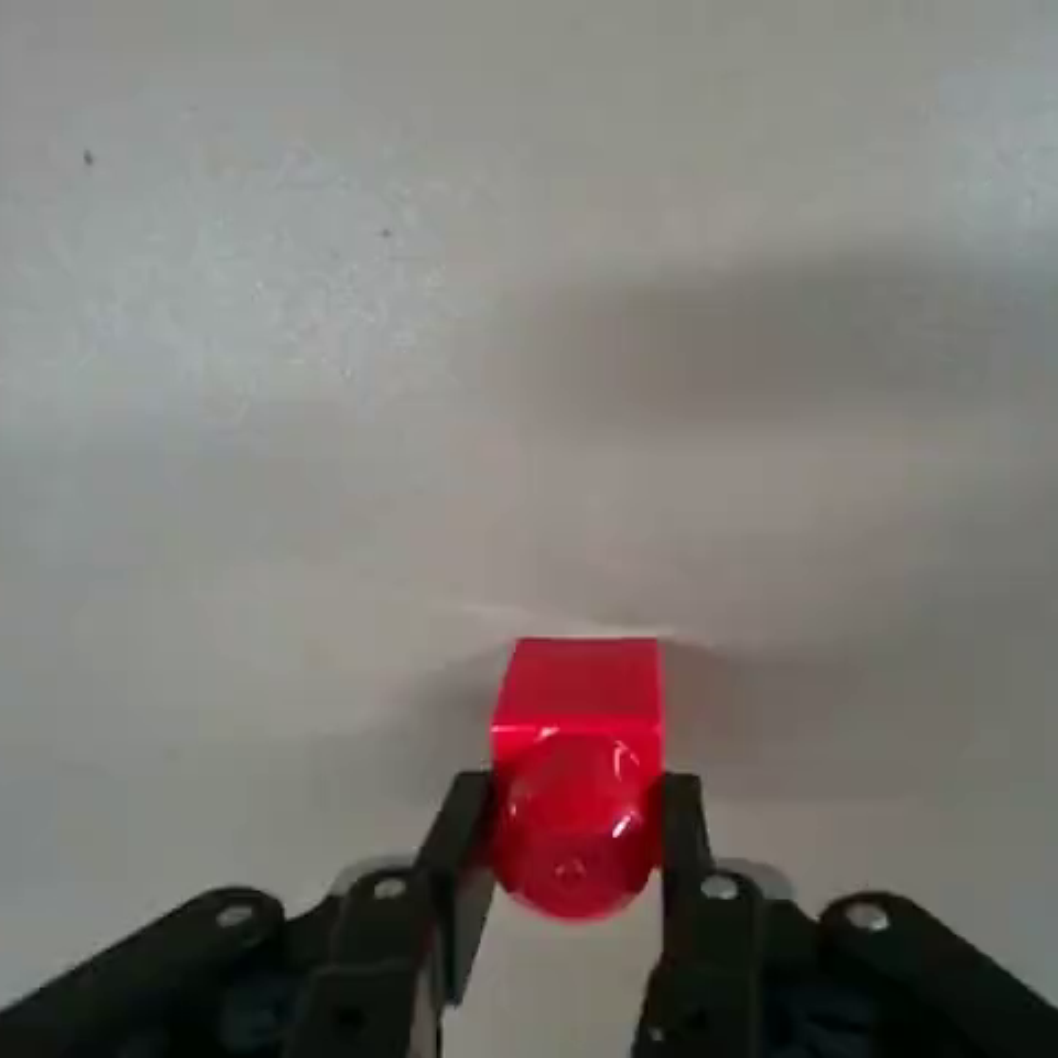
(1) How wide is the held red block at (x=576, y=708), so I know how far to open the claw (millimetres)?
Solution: about 27mm
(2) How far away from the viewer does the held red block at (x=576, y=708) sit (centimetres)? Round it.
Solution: about 15cm
